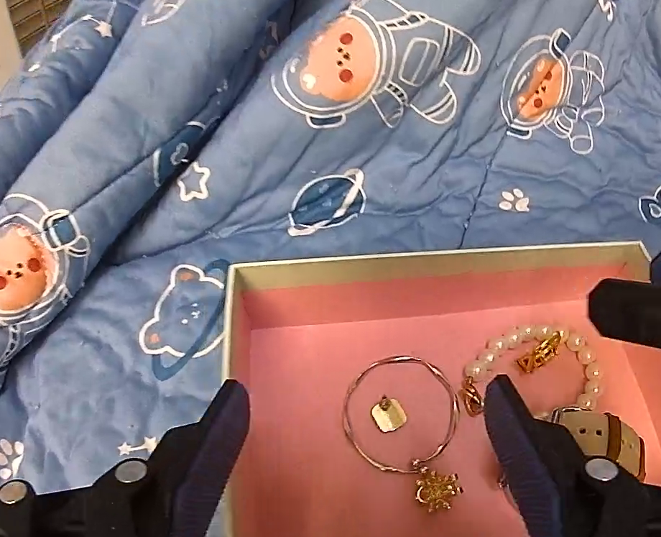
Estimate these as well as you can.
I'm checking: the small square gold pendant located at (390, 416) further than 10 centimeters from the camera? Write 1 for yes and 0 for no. 1
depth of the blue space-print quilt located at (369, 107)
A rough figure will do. 23 centimeters from the camera.
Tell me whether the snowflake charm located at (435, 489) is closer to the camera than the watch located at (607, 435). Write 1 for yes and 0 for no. 0
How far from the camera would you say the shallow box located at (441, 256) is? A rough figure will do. It's 18 centimeters away.
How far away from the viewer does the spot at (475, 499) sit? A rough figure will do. Depth: 16 centimeters.
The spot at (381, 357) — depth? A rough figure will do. 20 centimeters or so.
